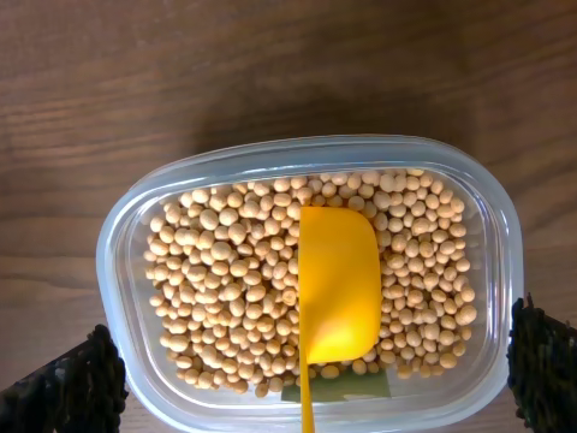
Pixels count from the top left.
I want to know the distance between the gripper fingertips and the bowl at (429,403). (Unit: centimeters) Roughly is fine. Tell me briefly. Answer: Distance from the claw tips to the bowl at (429,403) is estimated at 10 cm.
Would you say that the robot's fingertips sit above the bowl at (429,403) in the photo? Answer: Yes.
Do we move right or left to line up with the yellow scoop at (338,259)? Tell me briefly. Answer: To line up with the yellow scoop at (338,259), the gripper must shift right.
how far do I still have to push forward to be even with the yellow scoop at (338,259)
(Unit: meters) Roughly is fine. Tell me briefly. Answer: The approach depth from the fingertips to the yellow scoop at (338,259) is about 0.06 m.
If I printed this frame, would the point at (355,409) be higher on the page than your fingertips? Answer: No.
